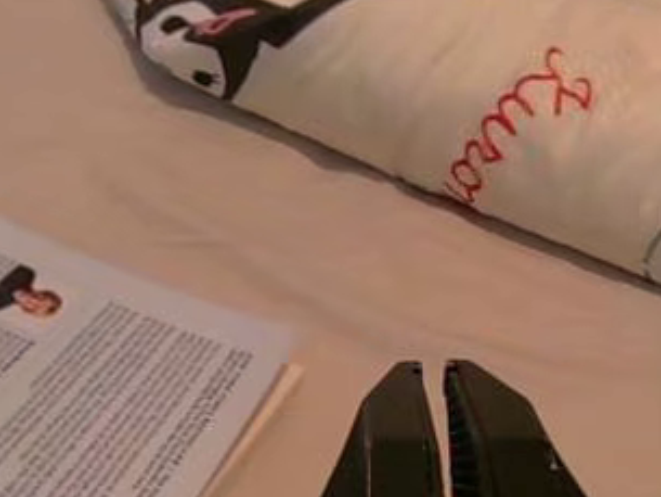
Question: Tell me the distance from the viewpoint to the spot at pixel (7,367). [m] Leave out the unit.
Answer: 0.365

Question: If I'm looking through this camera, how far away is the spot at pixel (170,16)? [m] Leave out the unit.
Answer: 0.594

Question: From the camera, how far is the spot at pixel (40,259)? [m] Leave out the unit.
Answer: 0.414

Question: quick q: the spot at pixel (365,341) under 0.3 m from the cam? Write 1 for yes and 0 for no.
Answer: 0

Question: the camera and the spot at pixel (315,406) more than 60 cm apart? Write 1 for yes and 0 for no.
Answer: 0

